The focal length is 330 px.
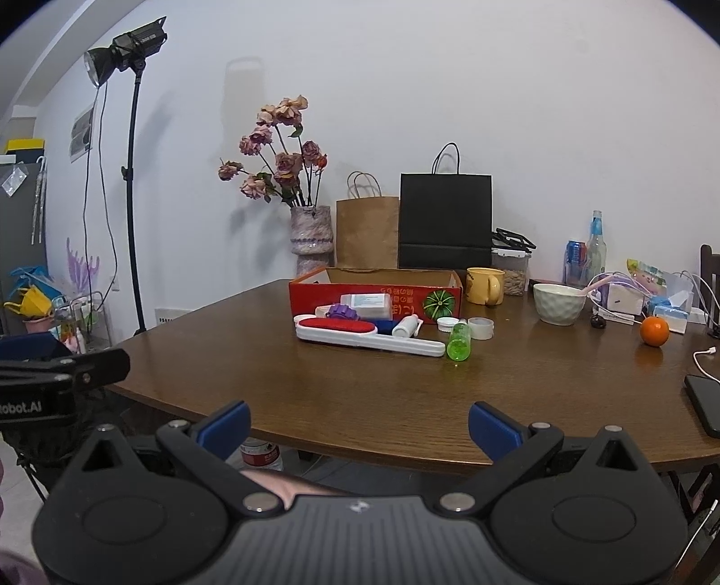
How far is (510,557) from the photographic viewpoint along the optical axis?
39 millimetres

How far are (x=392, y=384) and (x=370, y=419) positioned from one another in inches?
3.10

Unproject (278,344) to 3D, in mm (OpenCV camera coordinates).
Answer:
(-130, 32, 523)

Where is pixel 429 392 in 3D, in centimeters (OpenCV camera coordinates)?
(7.8, 7.7, 37.1)

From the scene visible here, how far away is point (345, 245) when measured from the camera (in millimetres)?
1013

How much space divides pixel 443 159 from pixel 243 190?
1.964ft

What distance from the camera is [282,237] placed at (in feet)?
3.719

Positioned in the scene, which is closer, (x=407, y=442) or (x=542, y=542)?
(x=542, y=542)

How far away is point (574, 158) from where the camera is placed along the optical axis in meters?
0.760

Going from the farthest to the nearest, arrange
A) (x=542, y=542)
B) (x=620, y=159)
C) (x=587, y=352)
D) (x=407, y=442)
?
1. (x=620, y=159)
2. (x=587, y=352)
3. (x=407, y=442)
4. (x=542, y=542)

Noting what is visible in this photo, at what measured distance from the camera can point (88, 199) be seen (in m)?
1.447

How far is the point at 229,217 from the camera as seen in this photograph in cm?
117.4

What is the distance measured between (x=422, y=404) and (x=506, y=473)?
0.289m

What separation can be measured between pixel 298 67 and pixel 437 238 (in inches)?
32.00

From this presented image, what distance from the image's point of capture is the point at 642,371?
370mm

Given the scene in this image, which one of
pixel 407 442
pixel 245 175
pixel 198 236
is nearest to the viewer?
pixel 407 442

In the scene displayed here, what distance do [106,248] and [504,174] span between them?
197.7 centimetres

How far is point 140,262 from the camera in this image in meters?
1.396

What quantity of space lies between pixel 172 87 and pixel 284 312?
135.1 centimetres

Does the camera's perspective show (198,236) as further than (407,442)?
Yes

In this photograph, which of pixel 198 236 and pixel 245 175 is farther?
pixel 198 236

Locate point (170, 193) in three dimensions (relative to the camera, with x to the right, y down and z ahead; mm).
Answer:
(-843, -582, 1231)

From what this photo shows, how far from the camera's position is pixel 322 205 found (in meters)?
1.054
